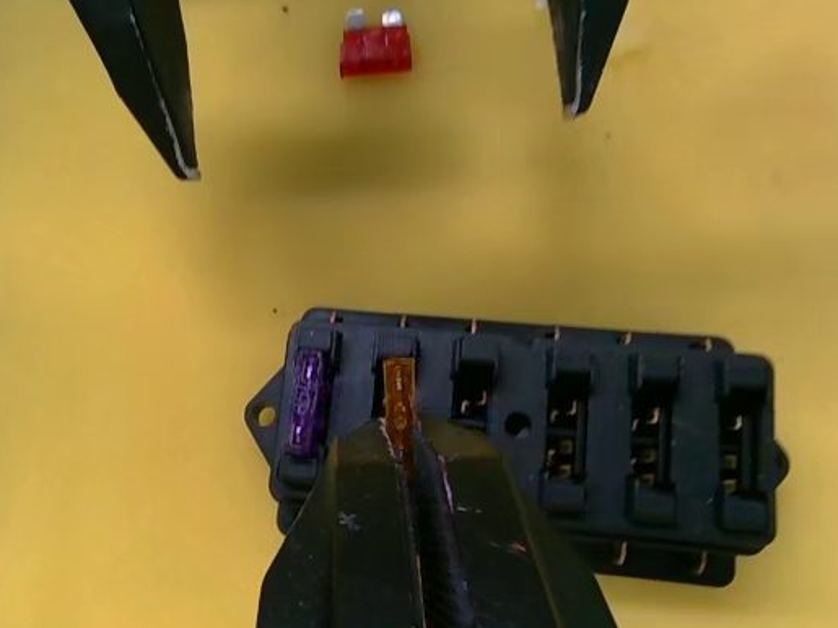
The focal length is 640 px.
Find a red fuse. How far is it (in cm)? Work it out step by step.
Pixel: (375, 46)
Edge pixels: (342, 43), (410, 43)
Apparent span = 410 - 342 = 68 px
True span: about 1.7 cm
Distance from the camera = focal length * true span / apparent span = 640 * 1.7 / 68 = 16.0 cm
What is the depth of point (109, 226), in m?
0.159
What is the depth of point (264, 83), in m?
0.163
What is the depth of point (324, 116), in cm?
15.9
